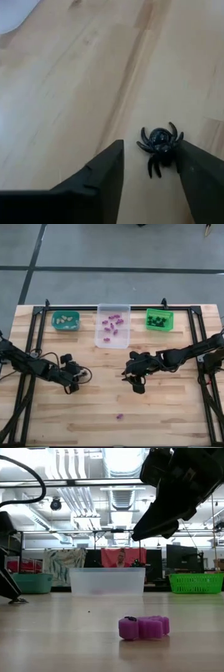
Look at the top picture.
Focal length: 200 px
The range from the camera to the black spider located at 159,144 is 0.117 metres.
